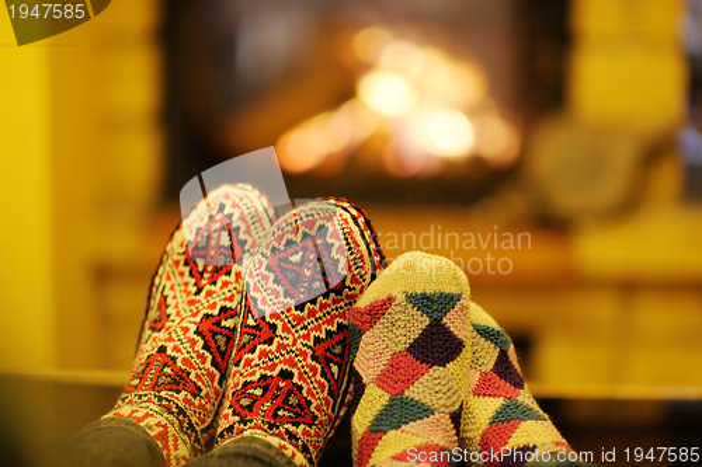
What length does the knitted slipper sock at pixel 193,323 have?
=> 25.0 cm
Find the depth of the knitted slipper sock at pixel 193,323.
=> 55.1 cm
